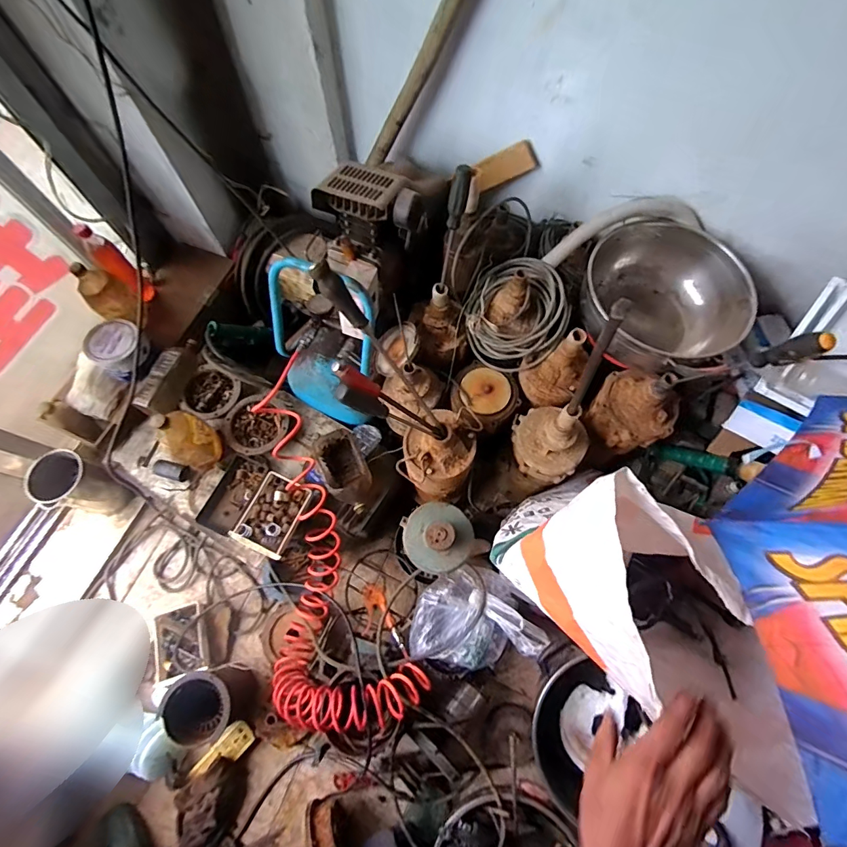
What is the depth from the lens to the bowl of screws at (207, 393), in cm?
105.7
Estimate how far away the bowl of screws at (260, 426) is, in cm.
105.2
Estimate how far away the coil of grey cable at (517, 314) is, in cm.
97.1
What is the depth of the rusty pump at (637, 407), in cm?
91.6
